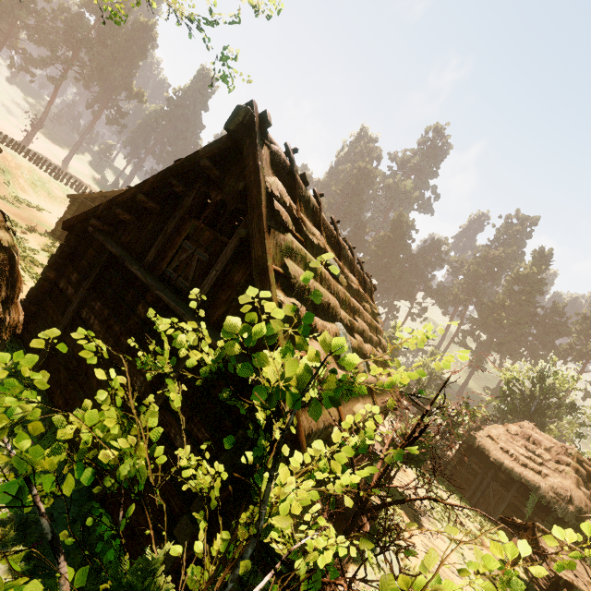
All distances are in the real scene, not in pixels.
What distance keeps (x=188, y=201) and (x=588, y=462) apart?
2599 centimetres

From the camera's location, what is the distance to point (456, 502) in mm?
17219

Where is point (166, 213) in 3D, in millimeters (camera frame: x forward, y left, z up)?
(7492, 3266, 2072)

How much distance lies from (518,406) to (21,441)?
3874 centimetres

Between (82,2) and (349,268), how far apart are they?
7761cm

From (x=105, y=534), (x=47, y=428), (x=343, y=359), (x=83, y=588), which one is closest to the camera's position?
(x=343, y=359)

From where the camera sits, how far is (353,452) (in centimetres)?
228

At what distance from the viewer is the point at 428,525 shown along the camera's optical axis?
12.5 meters

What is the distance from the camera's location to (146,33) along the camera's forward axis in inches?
2527

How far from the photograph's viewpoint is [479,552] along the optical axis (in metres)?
1.68

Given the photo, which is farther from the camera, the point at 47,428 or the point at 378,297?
the point at 378,297

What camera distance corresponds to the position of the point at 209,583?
1706mm

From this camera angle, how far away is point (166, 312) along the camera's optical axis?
6.05 metres

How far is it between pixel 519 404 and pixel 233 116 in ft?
128

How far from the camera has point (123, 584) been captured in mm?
1570

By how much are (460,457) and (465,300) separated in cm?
4684

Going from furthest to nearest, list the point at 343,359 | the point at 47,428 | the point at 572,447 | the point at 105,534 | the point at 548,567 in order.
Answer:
the point at 572,447 → the point at 548,567 → the point at 47,428 → the point at 105,534 → the point at 343,359

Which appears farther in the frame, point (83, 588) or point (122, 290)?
point (122, 290)

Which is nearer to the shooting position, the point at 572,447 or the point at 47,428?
the point at 47,428

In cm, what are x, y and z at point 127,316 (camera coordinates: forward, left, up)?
(653, 370, -46)

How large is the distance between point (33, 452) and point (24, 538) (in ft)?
13.7

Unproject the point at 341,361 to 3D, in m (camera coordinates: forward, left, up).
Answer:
(1.86, -0.29, -0.42)

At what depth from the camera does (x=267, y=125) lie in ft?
20.3
